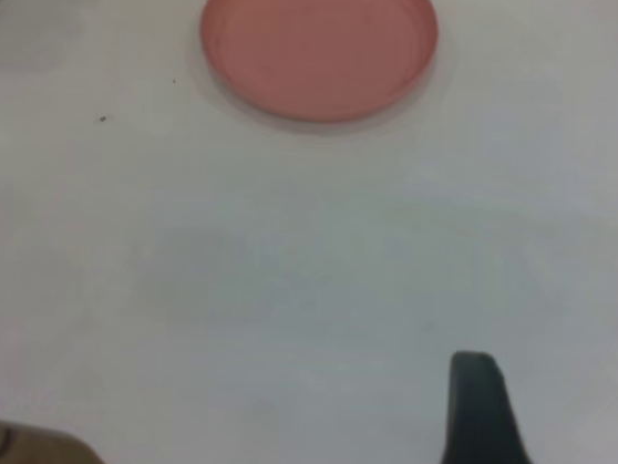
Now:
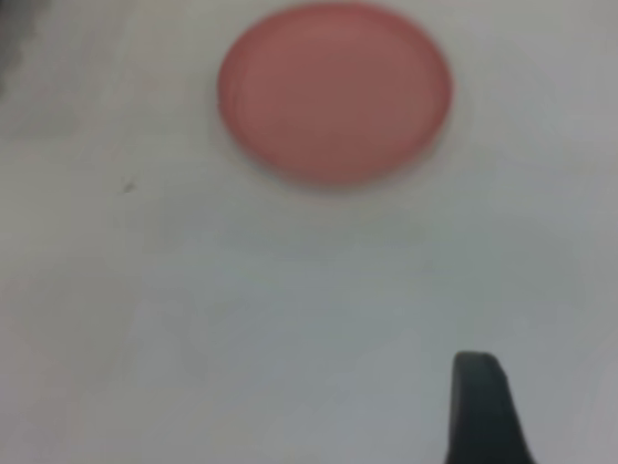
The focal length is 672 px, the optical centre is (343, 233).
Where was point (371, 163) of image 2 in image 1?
[355, 101]
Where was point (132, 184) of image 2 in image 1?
[110, 117]
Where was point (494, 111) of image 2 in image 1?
[479, 57]
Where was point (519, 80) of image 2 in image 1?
[504, 30]
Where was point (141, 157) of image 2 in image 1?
[121, 92]
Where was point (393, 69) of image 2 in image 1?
[379, 16]
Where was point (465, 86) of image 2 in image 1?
[450, 35]
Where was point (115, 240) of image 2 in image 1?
[91, 169]
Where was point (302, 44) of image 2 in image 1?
out of view
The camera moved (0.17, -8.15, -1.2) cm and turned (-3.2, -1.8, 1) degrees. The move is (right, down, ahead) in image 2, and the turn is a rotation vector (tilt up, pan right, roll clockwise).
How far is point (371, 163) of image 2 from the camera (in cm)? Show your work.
Same point in image 1: (355, 101)
Lens distortion: small
With the camera's turn undone = (355, 101) rotated by (3.2, 1.8, -1) degrees = (374, 61)
Shift in y = 61 − 163 = -102 px
Pixels from centre = 61 − 233 = -172 px
Depth = (focal length × move down − pixels from centre × move ahead) / shift = (672 × (-8.15) − (-172) × (-1.2)) / (-102) = (-5476.8 − 206.4) / (-102) = -5683.2 / (-102) = 55.7 cm
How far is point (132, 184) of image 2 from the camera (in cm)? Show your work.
Same point in image 1: (110, 117)
Lens distortion: small
With the camera's turn undone = (110, 117) rotated by (3.2, 1.8, -1) degrees = (129, 83)
Shift in y = 83 − 184 = -101 px
Pixels from centre = 83 − 233 = -150 px
Depth = (focal length × move down − pixels from centre × move ahead) / shift = (672 × (-8.15) − (-150) × (-1.2)) / (-101) = (-5476.8 − 180) / (-101) = -5656.8 / (-101) = 56.0 cm
